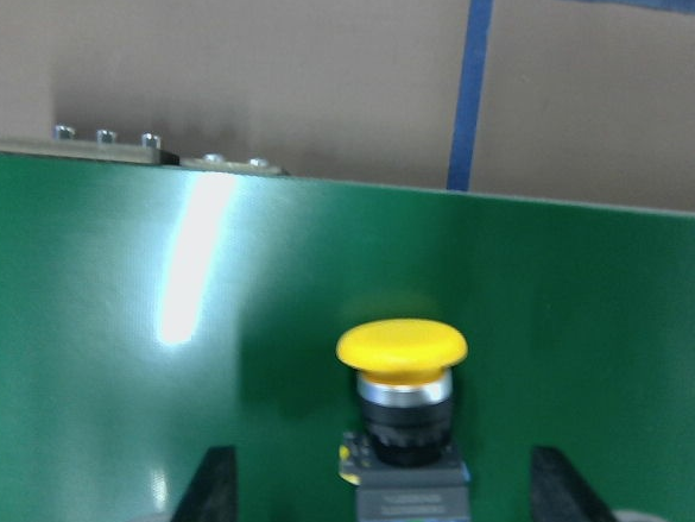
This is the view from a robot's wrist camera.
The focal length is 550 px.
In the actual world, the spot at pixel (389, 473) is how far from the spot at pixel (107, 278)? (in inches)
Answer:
4.4
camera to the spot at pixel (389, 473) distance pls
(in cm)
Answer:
17.4
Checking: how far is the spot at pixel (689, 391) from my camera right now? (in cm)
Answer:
19.4
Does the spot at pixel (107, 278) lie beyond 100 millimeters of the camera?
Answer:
Yes
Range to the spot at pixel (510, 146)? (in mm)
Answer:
250
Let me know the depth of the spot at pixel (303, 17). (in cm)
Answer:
24.1
